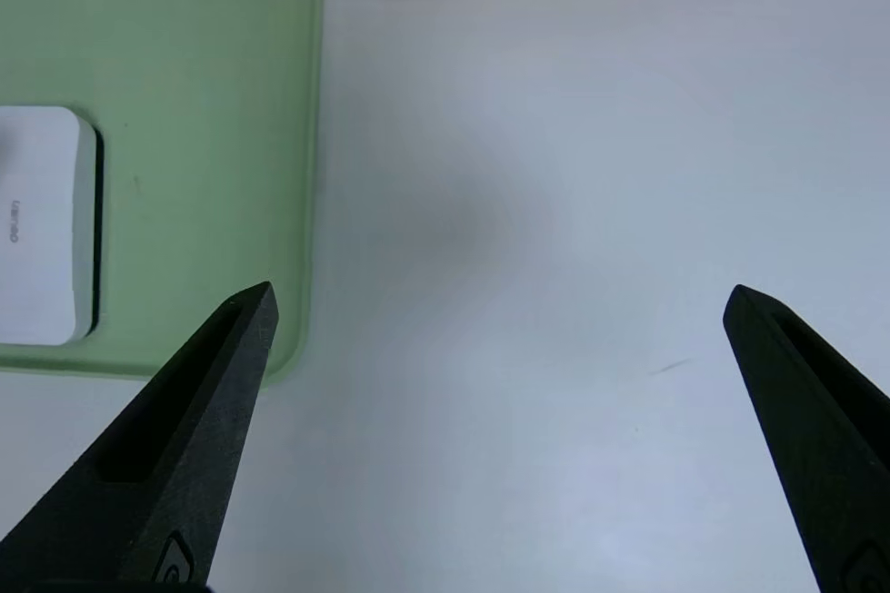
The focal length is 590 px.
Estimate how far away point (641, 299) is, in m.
0.319
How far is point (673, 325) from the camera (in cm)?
31.8
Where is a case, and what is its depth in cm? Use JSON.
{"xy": [29, 222], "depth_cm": 31.0}
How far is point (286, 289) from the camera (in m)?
0.333
